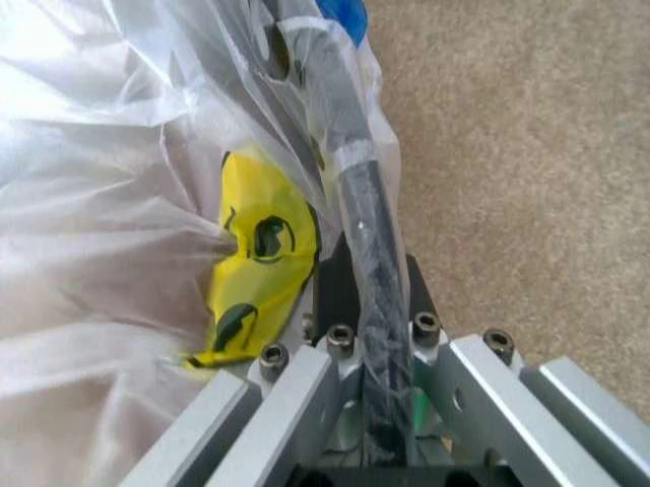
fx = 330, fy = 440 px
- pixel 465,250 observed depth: 309 millimeters
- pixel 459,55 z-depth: 334 millimeters
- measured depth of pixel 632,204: 273 millimeters
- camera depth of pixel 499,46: 323 millimeters
